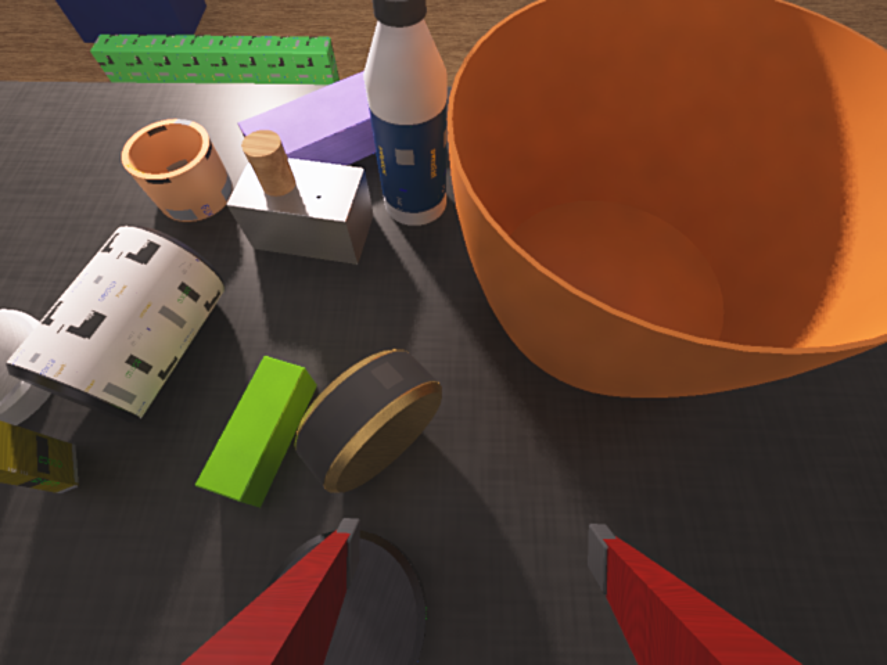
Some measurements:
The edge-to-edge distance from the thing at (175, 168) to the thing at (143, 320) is 0.053m.
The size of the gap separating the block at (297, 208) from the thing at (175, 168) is 0.038m.
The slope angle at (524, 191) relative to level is 71°.
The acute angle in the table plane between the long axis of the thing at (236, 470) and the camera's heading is 18°.
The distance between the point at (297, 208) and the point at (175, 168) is 0.161m.
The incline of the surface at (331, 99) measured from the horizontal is 0°.
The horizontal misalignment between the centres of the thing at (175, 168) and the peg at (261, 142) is 0.103m.
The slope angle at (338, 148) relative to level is 90°.
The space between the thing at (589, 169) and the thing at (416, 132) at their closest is 0.027m.
